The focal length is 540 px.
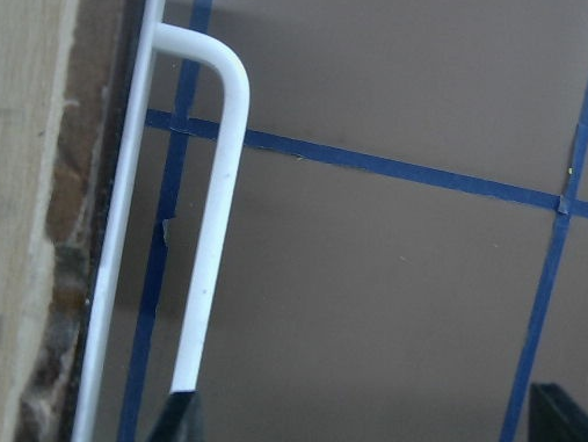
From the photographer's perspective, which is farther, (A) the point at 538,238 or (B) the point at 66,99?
(A) the point at 538,238

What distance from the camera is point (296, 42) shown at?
301 millimetres

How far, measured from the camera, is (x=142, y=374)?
1.070 ft

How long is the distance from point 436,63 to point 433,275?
12.8cm

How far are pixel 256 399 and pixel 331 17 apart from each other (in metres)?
0.231

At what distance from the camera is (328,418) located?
33.8 cm

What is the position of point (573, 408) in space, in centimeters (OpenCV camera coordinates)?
(6.7, 4.5, 12.7)

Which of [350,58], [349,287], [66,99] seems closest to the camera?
[66,99]

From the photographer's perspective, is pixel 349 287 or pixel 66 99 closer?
pixel 66 99

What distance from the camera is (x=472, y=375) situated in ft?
1.115

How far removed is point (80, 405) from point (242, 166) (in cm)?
17.3

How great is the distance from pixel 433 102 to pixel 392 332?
142mm

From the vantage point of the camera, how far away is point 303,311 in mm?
326

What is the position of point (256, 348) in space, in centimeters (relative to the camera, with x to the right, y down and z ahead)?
(-2.2, 7.7, 32.8)

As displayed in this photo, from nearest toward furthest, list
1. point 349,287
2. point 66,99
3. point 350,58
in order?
1. point 66,99
2. point 350,58
3. point 349,287

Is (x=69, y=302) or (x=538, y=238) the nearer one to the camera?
(x=69, y=302)

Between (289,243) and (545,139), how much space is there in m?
0.169

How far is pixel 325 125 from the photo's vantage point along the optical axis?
1.016 ft

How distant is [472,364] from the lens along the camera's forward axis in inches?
13.33

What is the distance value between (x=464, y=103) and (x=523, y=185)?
6.3cm

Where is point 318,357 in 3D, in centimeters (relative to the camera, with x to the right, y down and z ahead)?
(1.5, 8.4, 33.1)

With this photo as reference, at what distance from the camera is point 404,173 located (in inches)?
12.48

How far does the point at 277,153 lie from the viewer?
31.1 cm
